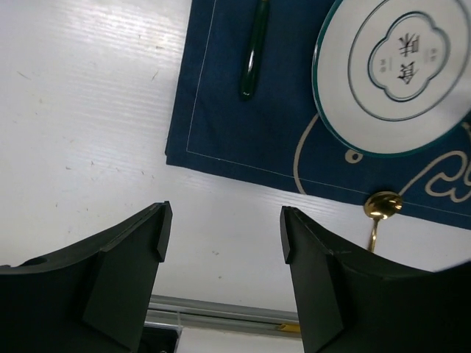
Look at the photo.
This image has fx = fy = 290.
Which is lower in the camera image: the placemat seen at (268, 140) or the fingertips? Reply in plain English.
The fingertips are lower in the camera image.
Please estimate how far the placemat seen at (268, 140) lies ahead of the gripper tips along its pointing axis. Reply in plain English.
The gripper's remaining advance to be level with the placemat is 13.8 cm.
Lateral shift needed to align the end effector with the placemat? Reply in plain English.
Centering the tool tip on the placemat calls for a sideways translation of 3.9 cm to the right.
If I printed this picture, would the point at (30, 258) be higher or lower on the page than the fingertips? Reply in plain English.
The point at (30, 258) is lower in the picture.
